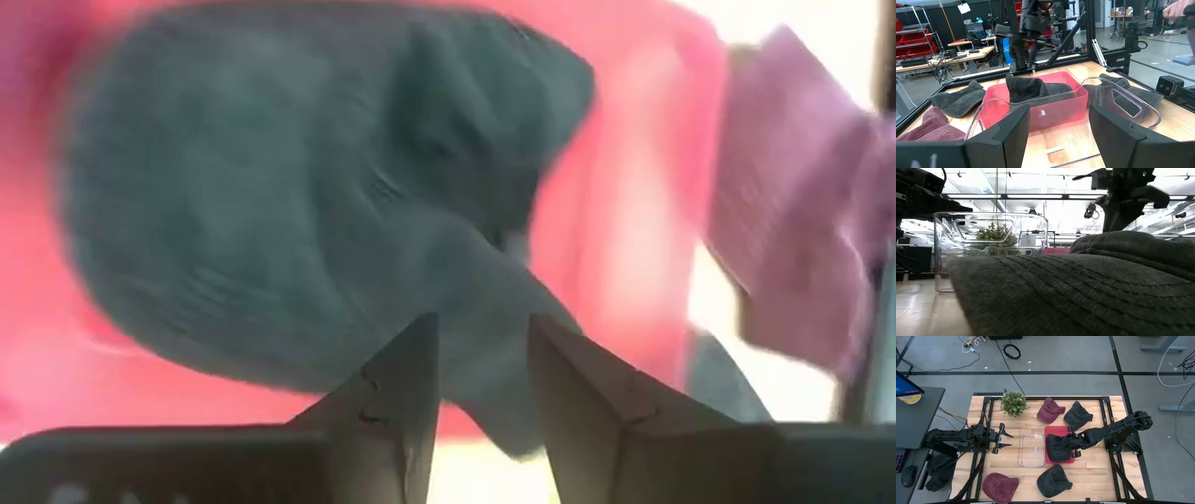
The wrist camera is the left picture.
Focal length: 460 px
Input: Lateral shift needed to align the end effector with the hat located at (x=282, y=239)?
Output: 7.6 cm left, more or less.
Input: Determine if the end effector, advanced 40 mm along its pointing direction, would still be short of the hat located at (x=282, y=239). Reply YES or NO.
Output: YES.
